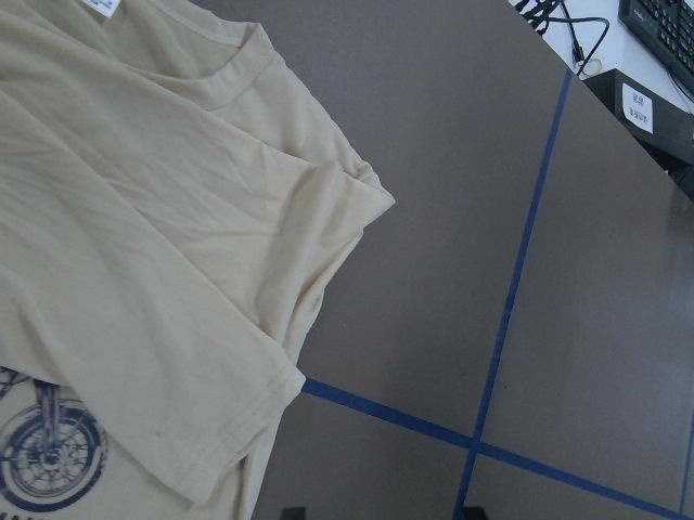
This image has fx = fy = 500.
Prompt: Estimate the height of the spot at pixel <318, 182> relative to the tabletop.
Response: Its height is 22 millimetres.

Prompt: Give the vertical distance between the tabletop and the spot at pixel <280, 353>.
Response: It's 20 millimetres up.

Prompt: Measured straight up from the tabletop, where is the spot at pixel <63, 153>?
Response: It's 0 millimetres up.

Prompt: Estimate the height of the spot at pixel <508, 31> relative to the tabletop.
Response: Its height is 0 millimetres.

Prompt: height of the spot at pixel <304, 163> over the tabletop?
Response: It's 15 millimetres up.

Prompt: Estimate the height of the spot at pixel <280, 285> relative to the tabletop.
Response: It's 16 millimetres up.

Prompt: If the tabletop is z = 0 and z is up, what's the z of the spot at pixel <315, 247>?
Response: It's 20 millimetres up.

